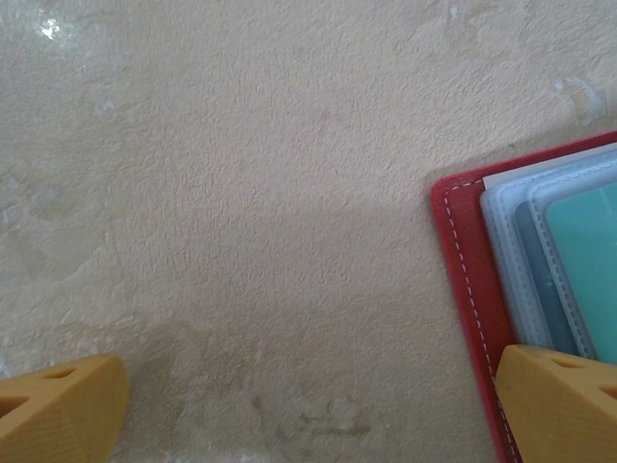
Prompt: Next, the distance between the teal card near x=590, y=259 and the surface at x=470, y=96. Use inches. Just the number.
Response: 1.9

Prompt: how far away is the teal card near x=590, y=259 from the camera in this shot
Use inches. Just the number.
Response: 3.3

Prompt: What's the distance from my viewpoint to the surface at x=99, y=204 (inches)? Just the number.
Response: 3.9

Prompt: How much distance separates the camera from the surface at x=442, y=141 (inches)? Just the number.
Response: 3.9

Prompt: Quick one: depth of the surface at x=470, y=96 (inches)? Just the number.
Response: 3.9

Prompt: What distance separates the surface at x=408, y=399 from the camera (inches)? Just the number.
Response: 3.8

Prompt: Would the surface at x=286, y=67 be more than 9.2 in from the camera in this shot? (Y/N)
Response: N

